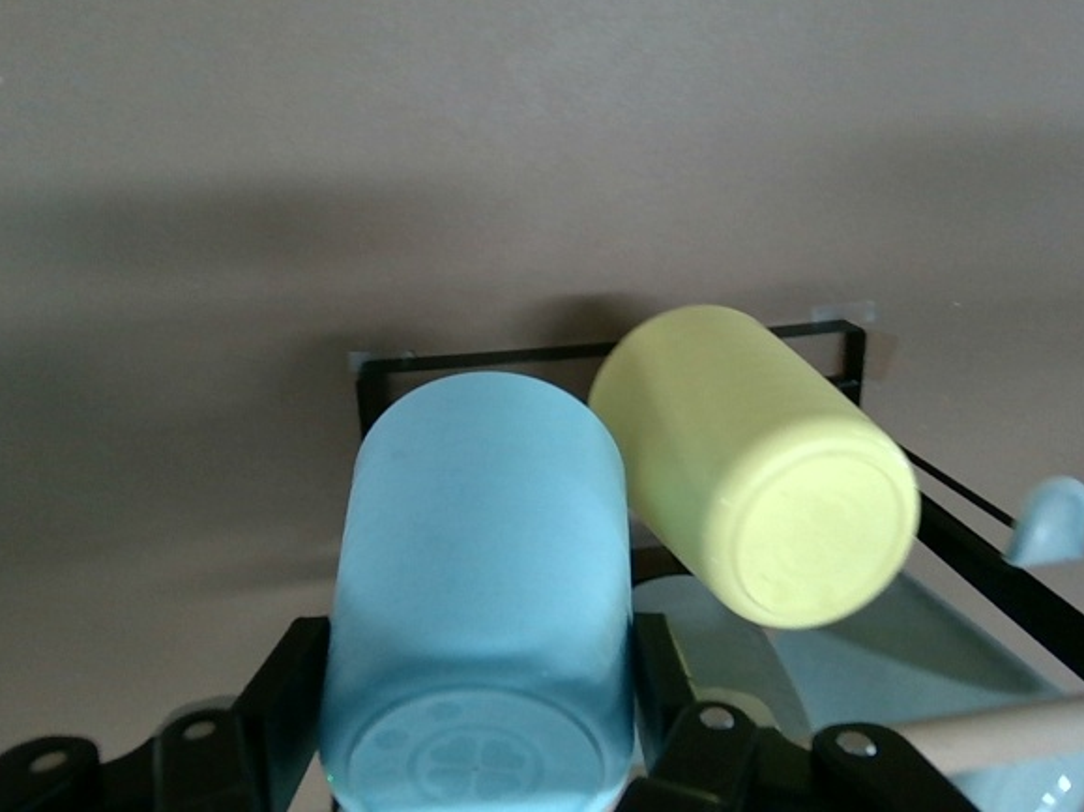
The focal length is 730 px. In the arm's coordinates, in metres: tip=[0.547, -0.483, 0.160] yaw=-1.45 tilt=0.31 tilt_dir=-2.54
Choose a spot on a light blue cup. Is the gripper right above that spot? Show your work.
Light blue cup: pixel (478, 685)
Going straight down, the gripper lands at: (482, 645)
Error right in the picture ≈ -0.004 m
Error up in the picture ≈ 0.026 m (measured in the arm's xy plane; from this camera angle, the point appears below the landing spot)
Picture right, in the arm's axes = (cos(yaw), sin(yaw)) = (cos(-1.45), sin(-1.45)) = (0.121, -0.993)
Picture up, in the arm's axes = (-sin(yaw), cos(yaw)) = (0.993, 0.121)
Move = error right × picture right + error up × picture up = -0.004 × (0.121, -0.993) + 0.026 × (0.993, 0.121) = (0.025, 0.007) m
Goal = tip + move = (0.547, -0.483) + (0.025, 0.007) = (0.572, -0.476) m
Distance to move = √(0.025² + 0.007²) = 0.026 m
Lined up (within 0.02 m)? 0.026 ≥ 0.02, so no
